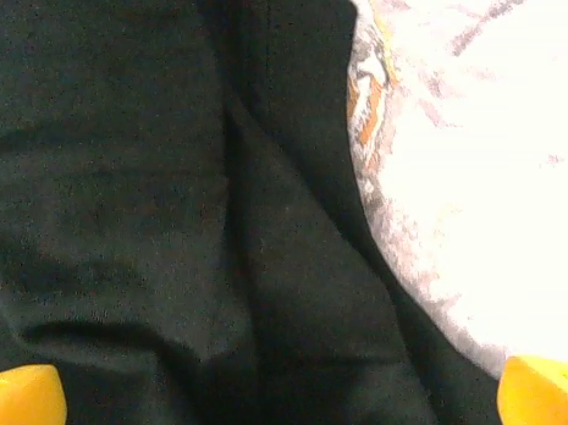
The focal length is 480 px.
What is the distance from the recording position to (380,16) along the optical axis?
0.423 ft

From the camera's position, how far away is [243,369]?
13.2cm

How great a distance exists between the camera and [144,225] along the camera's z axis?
12.2cm

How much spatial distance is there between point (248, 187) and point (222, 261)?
0.82 inches

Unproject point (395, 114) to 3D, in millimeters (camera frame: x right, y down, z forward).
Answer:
(31, -28, 134)

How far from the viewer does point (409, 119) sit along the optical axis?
0.134 meters

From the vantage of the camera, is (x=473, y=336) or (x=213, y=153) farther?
(x=473, y=336)

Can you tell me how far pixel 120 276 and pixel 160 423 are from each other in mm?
41

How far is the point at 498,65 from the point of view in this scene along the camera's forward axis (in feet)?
0.424

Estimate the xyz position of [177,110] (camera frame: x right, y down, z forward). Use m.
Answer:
(-0.027, -0.026, 0.120)

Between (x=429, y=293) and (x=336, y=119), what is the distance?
0.193 ft

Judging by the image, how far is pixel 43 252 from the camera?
0.124 metres

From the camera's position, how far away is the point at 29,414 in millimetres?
83

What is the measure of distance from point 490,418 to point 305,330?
0.196 feet

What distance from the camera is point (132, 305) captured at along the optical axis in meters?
0.129

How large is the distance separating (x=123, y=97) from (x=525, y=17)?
4.24 inches

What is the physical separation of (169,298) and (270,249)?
0.030 m

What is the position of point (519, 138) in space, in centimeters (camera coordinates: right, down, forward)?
(6.5, -2.1, 13.3)

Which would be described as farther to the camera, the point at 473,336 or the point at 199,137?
the point at 473,336

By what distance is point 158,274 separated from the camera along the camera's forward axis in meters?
0.125
